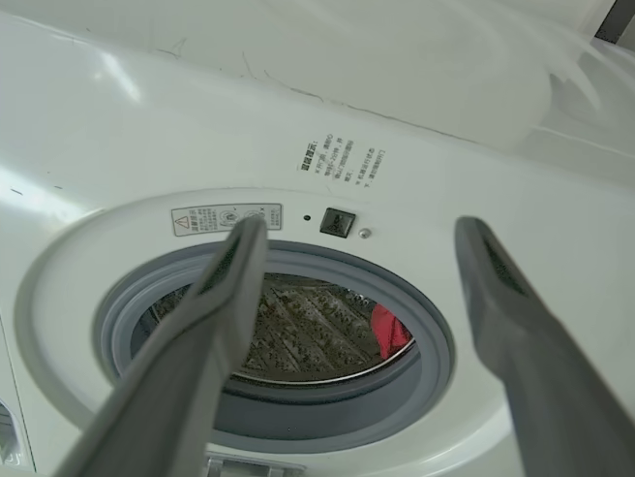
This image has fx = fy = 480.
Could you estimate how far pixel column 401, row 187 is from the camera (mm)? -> about 303 mm
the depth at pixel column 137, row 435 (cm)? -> about 6.7 cm
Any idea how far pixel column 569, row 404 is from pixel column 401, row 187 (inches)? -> about 9.6 in
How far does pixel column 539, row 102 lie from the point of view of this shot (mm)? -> about 374 mm
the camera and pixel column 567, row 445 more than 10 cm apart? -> no
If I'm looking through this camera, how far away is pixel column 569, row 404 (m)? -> about 0.067 m
